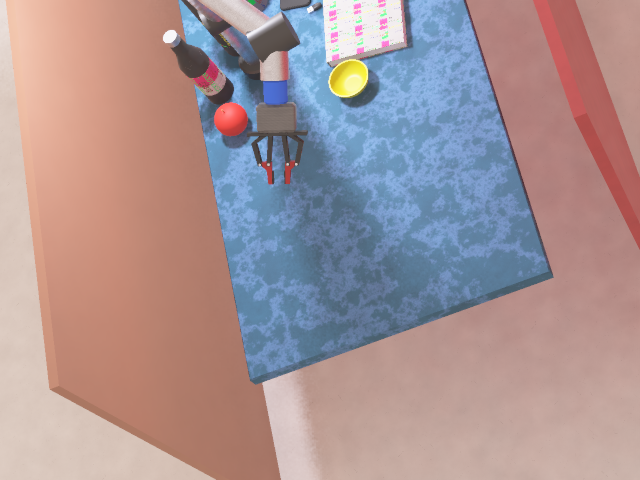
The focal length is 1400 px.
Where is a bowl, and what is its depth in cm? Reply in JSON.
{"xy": [348, 78], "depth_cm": 284.2}
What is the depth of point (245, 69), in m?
2.914
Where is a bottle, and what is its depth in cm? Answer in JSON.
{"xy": [200, 69], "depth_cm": 283.4}
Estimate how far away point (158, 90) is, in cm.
356.8
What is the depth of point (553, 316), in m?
3.276
